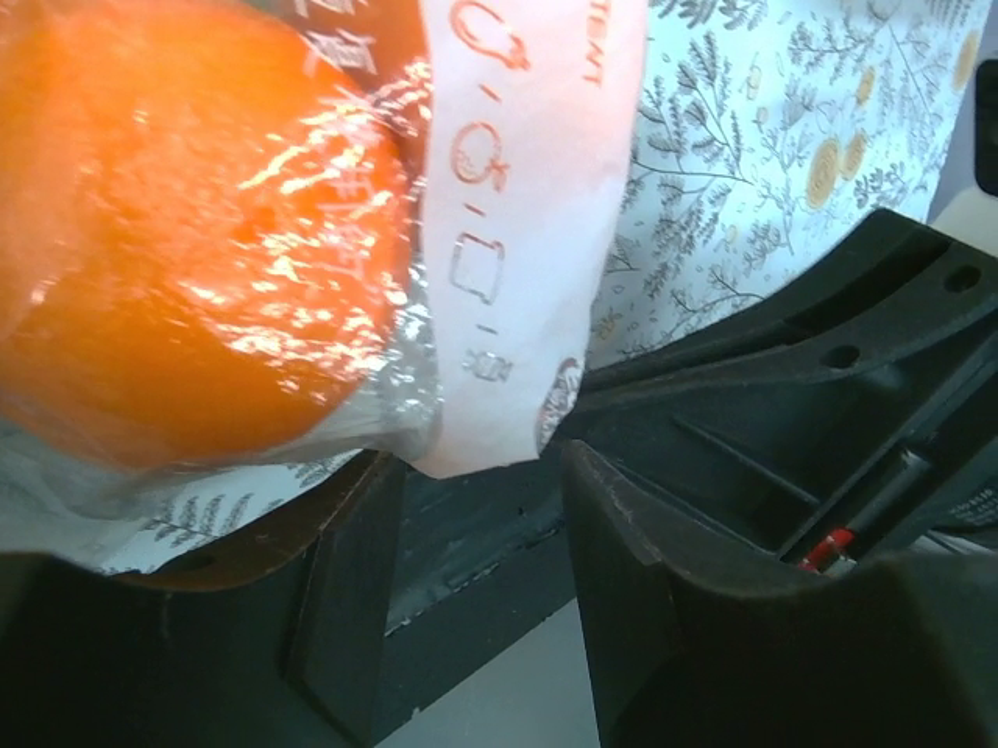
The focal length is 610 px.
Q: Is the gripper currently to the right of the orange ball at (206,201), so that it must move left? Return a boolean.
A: true
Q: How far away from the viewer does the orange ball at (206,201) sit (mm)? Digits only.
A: 69
